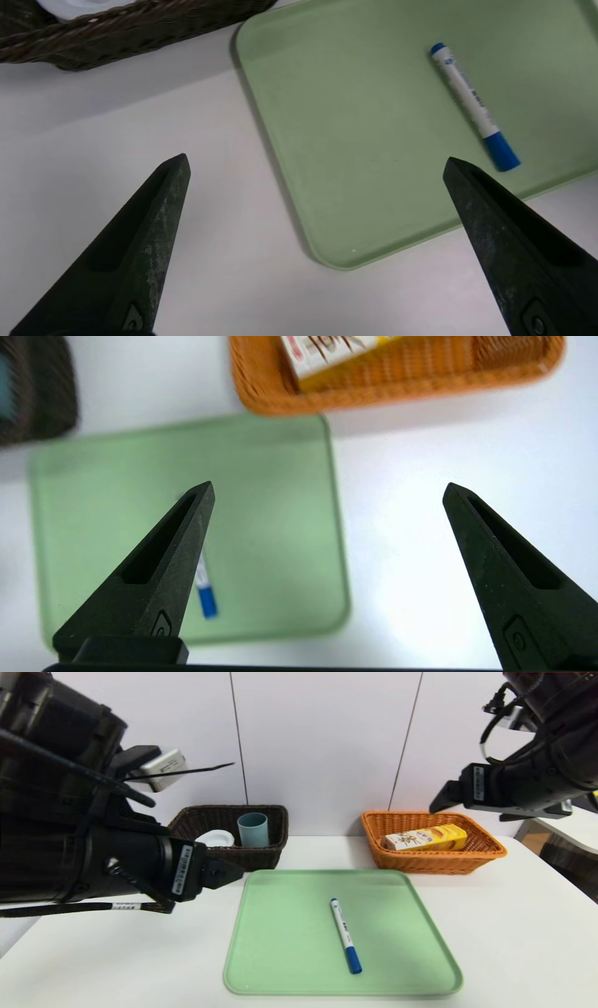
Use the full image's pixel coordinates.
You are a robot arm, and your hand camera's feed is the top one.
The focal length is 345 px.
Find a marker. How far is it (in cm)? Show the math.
Position in the image: (474, 106)
Edge pixels: (433, 45), (511, 169)
Apparent size = √((511 - 433)² + (169 - 45)²) = 146 px
Actual size ≈ 14.5 cm
Depth = focal length × actual size / apparent size = 345 × 14.5 / 146 = 34.3 cm
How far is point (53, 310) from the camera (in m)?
0.065
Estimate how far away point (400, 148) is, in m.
0.341
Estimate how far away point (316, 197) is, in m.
0.330
